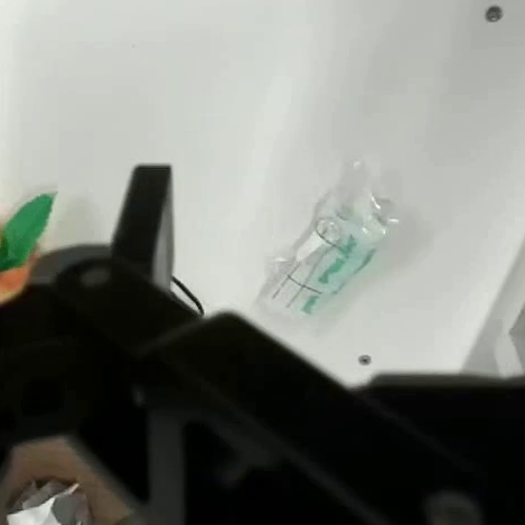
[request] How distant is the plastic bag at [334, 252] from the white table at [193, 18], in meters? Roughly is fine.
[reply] They're about 0.15 meters apart.
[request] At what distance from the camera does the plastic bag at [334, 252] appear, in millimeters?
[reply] 447 millimeters, roughly.
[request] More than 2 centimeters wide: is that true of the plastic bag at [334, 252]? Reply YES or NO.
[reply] YES
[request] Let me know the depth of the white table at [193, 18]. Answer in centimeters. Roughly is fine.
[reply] I'd estimate 39 centimeters.
